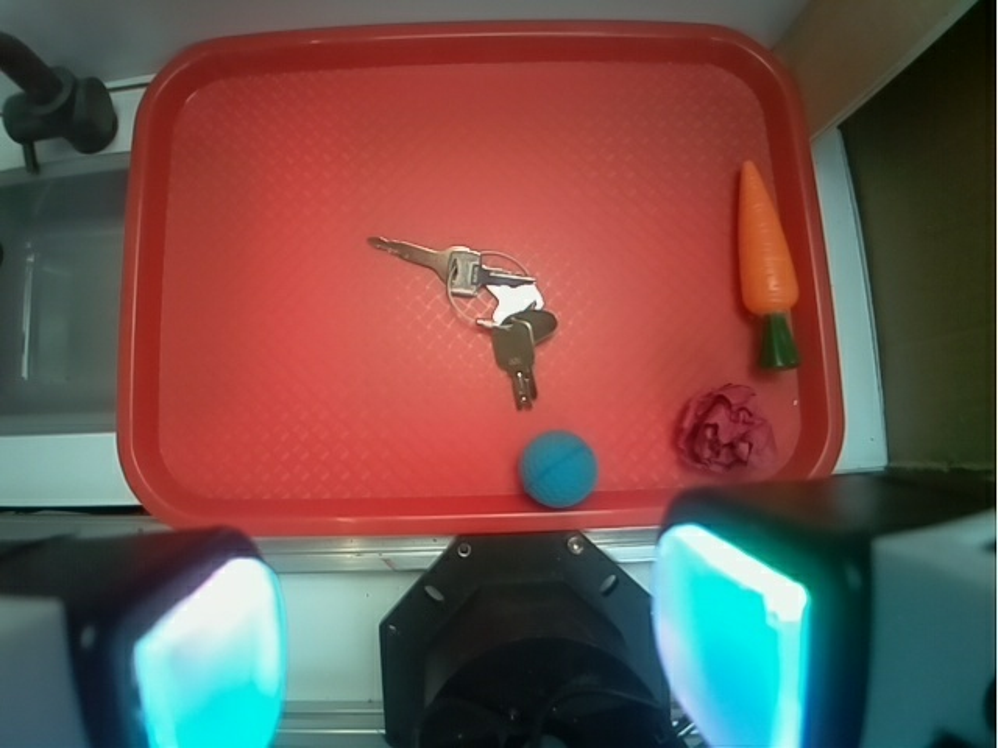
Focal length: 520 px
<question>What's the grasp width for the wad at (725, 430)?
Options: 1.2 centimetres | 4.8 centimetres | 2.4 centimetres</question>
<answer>4.8 centimetres</answer>
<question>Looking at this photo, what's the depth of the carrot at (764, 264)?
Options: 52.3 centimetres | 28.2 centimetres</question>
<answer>28.2 centimetres</answer>
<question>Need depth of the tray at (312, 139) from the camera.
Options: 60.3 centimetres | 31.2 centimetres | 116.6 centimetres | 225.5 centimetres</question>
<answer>31.2 centimetres</answer>
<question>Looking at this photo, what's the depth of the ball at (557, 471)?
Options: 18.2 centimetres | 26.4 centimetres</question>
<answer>26.4 centimetres</answer>
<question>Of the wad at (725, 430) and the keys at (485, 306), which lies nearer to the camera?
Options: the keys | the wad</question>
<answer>the wad</answer>
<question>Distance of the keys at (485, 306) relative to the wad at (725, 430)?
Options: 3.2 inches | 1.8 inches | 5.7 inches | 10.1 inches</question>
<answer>5.7 inches</answer>
